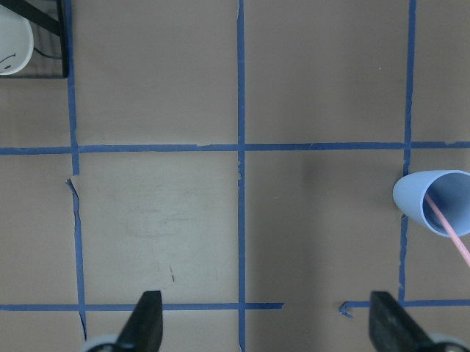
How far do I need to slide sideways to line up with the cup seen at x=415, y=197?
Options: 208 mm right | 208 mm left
208 mm right

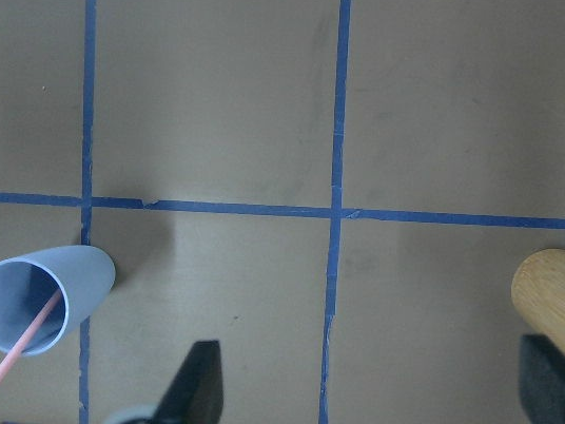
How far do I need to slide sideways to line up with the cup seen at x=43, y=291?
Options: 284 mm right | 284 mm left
284 mm left

